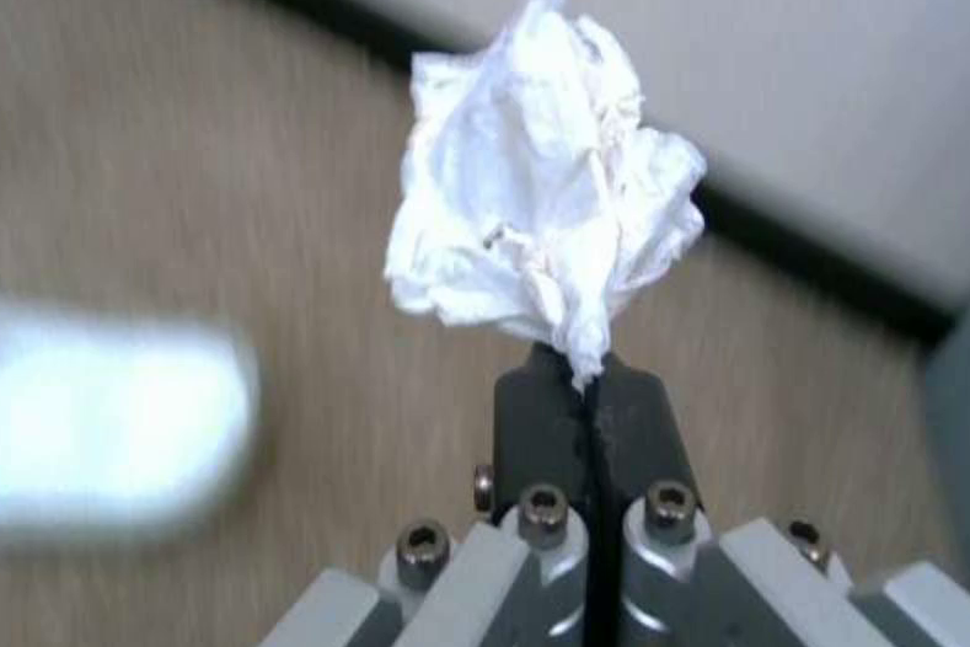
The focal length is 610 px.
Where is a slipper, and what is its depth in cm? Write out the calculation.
Position in the image: (76, 426)
Edges: (90, 315), (90, 540)
Apparent size = 540 - 315 = 225 px
Real size ≈ 11.4 cm
Distance from the camera = focal length × real size / apparent size = 610 × 11.4 / 225 = 30.9 cm
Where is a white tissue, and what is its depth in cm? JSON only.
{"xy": [547, 207], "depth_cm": 12.5}
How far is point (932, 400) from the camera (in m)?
0.490
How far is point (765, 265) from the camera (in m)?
0.521
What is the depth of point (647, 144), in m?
0.131
